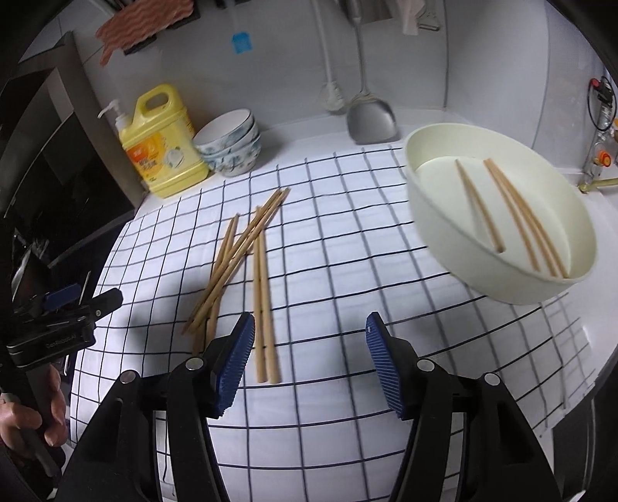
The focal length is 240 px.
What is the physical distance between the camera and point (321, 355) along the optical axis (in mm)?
203

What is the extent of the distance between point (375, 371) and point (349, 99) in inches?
18.74

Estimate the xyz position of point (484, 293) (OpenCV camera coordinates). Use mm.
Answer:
(179, 31, 194)

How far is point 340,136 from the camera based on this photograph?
44.0 centimetres

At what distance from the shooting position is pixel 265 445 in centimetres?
15.7

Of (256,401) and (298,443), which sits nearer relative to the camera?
(298,443)

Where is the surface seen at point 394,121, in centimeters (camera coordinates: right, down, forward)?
(15.9, -26.6, 36.8)

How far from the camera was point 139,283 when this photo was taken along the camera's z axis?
0.296 meters

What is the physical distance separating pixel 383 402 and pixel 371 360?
0.132ft

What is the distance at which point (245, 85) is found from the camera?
1.148 feet

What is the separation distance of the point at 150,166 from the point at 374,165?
41.0 cm

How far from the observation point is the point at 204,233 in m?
0.328

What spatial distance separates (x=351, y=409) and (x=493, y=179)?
1.193 feet

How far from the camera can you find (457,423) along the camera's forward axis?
0.452 feet

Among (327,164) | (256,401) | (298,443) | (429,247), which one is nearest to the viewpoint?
(298,443)

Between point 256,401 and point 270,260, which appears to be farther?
point 270,260

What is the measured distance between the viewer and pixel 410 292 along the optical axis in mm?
223

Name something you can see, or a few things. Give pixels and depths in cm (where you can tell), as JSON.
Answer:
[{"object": "cream bowl", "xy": [462, 254], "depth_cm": 17.9}, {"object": "gas valve", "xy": [600, 155]}]
